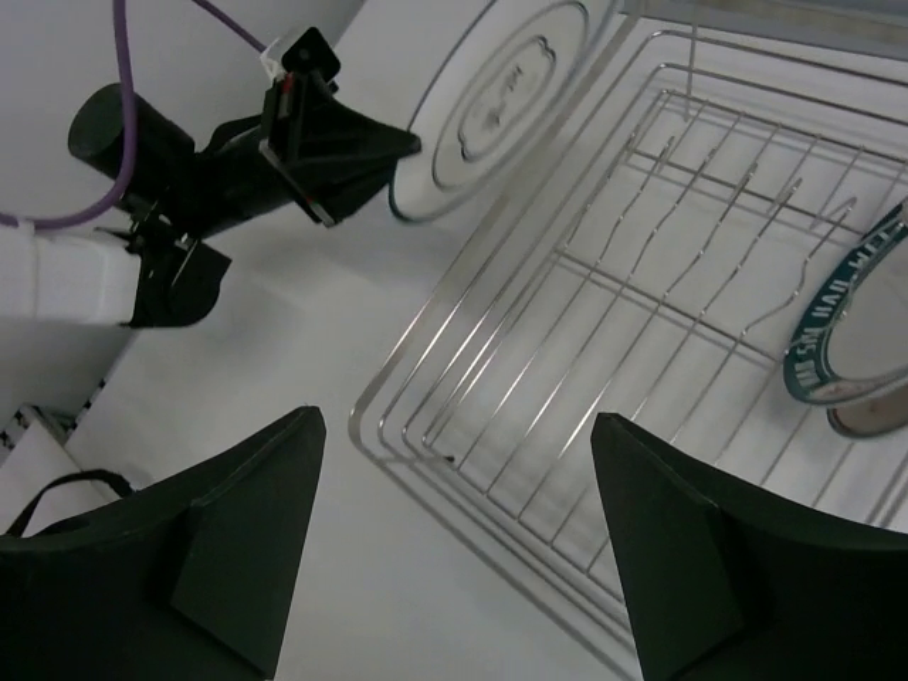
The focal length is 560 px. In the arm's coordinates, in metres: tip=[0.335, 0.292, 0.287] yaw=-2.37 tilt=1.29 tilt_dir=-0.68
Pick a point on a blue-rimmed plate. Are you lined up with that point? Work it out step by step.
Blue-rimmed plate: at (859, 355)
Going straight down, the gripper lands at: (609, 527)
Gap right in the image ≈ 0.159 m
Gap up in the image ≈ 0.082 m
Image right, in the arm's axes = (cos(yaw), sin(yaw)) = (cos(-2.37), sin(-2.37)) = (-0.717, -0.697)
Image up, in the arm's axes = (-sin(yaw), cos(yaw)) = (0.697, -0.717)
Move = gap right × image right + gap up × image up = 0.159 × (-0.717, -0.697) + 0.082 × (0.697, -0.717) = (-0.057, -0.170) m
New position = tip + move = (0.335, 0.292) + (-0.057, -0.170) = (0.278, 0.122) m
Distance to move = √((-0.057)² + (-0.170)²) = 0.179 m
Lined up (within 0.02 m)? 0.179 ≥ 0.02, so no
